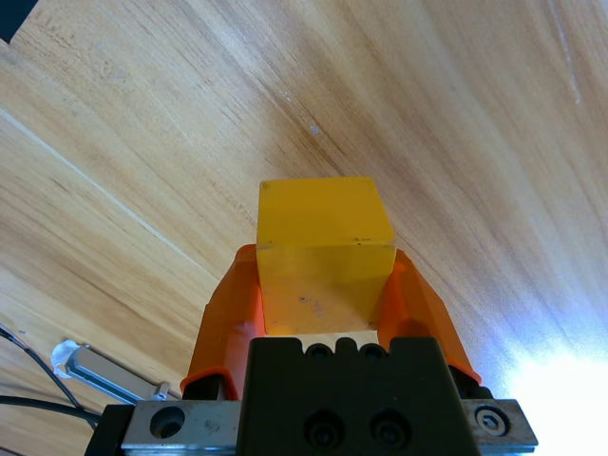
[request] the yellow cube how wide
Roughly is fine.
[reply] 41 millimetres
